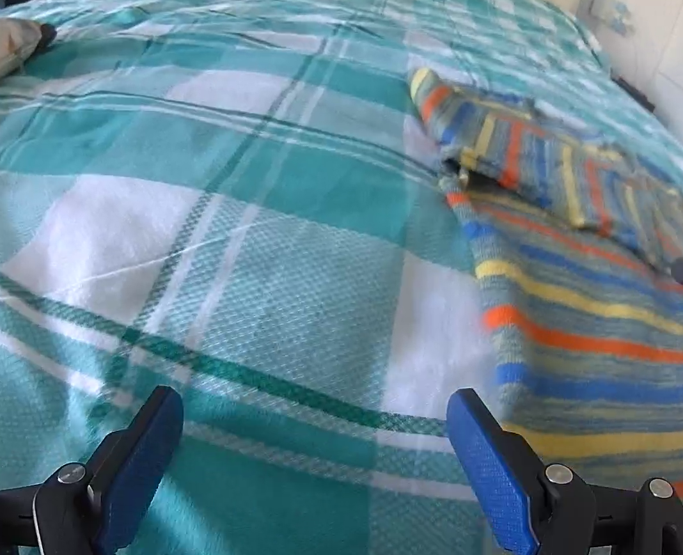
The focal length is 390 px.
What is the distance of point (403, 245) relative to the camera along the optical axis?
6.92 inches

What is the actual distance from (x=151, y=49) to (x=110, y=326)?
31.8cm

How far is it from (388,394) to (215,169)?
13.4 cm

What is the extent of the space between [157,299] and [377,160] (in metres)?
0.146

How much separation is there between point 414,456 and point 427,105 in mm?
255

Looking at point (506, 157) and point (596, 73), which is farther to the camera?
point (596, 73)

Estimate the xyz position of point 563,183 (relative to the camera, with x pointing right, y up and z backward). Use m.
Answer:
(0.171, 0.072, -0.262)

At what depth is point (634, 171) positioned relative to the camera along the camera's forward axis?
1.103 ft

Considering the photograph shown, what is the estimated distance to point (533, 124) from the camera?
33.2 cm

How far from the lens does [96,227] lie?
0.145 m

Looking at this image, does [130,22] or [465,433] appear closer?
[465,433]

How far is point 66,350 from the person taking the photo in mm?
107

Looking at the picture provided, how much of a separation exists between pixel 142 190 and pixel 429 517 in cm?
17.8

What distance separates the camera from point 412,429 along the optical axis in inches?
4.71

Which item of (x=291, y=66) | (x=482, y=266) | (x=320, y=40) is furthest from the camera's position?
(x=320, y=40)

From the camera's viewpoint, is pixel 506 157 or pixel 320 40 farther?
pixel 320 40

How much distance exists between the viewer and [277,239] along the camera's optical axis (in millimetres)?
160

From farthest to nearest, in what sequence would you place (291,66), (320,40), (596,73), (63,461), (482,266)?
(596,73) > (320,40) > (291,66) > (482,266) > (63,461)

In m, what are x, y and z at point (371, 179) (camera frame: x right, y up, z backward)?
(0.016, 0.052, -0.204)

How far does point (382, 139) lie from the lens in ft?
0.790

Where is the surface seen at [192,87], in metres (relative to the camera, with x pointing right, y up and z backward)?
(-0.106, 0.139, -0.246)

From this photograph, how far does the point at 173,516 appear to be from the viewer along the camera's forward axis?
0.088m

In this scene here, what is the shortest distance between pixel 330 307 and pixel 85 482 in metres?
0.102
